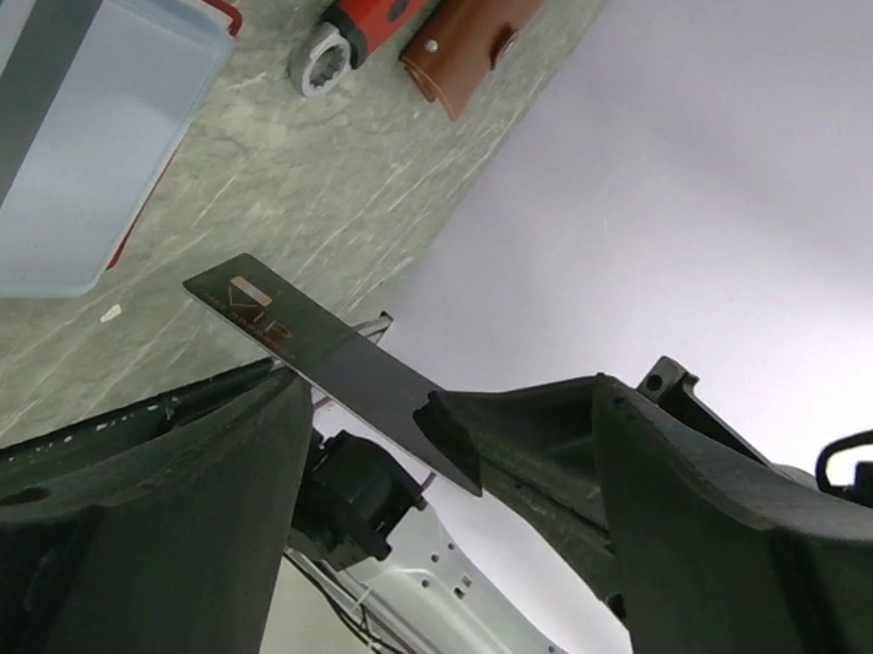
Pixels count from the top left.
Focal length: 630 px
Looking at the image, does the grey credit card sit to the right of the end effector? Reply YES or NO. NO.
Would a 1.7 centimetres advance of the TCP along its approach vector fall short of the grey credit card? Reply YES or NO. YES.
